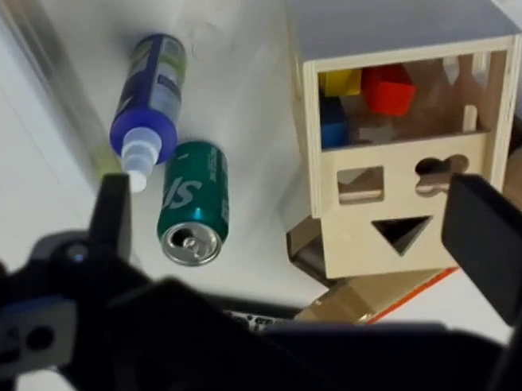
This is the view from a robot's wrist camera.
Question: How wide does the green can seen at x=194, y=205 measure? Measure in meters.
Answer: approx. 0.061m

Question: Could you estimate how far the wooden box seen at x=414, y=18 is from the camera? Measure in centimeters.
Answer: approx. 41.8cm

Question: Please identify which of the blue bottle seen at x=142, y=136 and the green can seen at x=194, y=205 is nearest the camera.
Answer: the blue bottle

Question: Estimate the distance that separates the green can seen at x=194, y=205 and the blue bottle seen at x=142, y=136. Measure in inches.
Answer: approx. 4.8in

